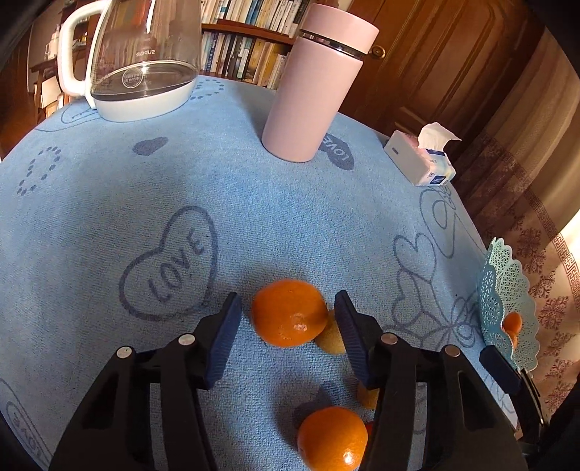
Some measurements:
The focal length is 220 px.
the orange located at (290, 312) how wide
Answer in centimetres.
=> 4.0 centimetres
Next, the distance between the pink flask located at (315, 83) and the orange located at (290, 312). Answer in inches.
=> 6.9 inches
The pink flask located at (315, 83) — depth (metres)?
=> 0.155 metres
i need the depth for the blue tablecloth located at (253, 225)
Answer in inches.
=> 6.3 inches
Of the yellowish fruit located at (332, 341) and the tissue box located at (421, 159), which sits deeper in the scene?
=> the tissue box
